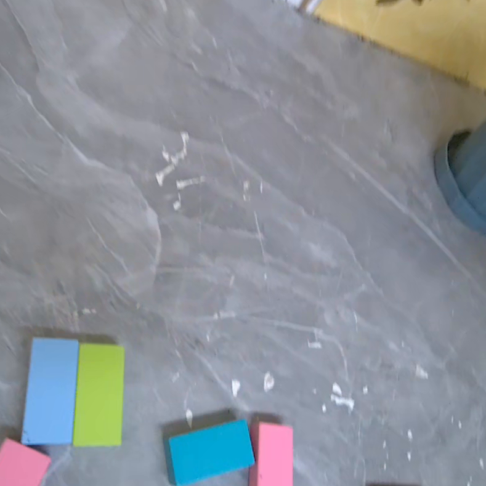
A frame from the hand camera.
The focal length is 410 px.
Input: Is less or more of the light blue block at (x=49, y=416) found on the photo's right half than on its left half?
Output: less
Input: To reach the teal block at (x=209, y=452) starting at the light blue block at (x=49, y=416), which would be the wrong way to move in the image, right or left?
Output: left
